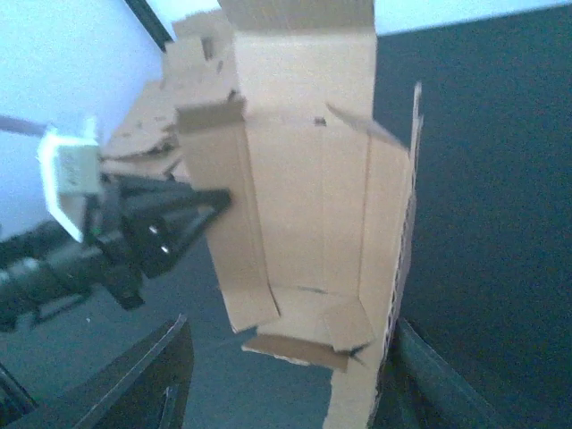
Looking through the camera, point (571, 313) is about 262mm away.
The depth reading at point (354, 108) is 221mm.
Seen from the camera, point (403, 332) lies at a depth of 86mm.
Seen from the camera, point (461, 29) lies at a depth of 513mm.
